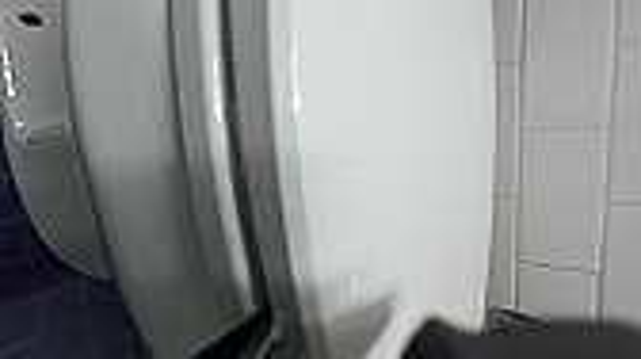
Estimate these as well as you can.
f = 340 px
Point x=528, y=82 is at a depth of 42.0 centimetres.
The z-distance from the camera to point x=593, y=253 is 41.3 centimetres.
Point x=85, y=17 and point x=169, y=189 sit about 6.4 centimetres from each other.
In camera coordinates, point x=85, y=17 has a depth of 11.3 centimetres.
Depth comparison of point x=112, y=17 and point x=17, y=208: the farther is point x=17, y=208.
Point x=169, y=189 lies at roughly 11.4 centimetres from the camera.
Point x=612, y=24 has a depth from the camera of 37.0 centimetres.
